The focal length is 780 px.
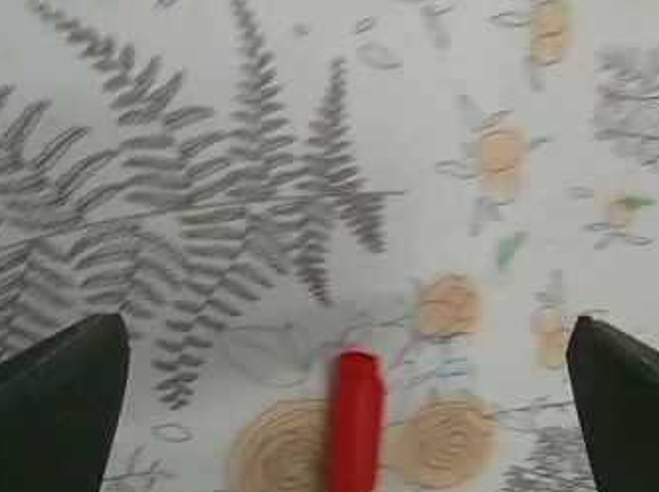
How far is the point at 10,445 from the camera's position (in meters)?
0.10

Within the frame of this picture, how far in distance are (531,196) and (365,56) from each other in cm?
5.9

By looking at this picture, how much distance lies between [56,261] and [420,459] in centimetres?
10.9

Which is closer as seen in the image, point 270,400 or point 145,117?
point 145,117

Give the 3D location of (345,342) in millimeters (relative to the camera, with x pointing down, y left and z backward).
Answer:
(25, -4, -201)

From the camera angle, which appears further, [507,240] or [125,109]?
[507,240]

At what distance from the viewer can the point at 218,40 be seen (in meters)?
0.18

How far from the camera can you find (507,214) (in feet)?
0.68

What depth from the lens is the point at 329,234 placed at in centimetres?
19.4

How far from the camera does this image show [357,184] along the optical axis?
19.4 cm

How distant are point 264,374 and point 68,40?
0.299 ft

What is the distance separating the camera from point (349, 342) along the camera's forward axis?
0.20 m

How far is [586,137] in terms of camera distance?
0.21 meters

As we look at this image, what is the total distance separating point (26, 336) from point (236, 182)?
0.196 feet

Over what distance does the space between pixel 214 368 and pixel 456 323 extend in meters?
0.07

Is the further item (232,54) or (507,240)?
(507,240)

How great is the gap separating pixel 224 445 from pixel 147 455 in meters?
0.02

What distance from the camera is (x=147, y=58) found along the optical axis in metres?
0.17

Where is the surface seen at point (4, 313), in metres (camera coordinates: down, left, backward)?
(0.015, 0.073, -0.178)

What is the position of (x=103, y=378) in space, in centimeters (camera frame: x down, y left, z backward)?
(2.4, 4.1, -14.2)

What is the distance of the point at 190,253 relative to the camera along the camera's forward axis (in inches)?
7.33
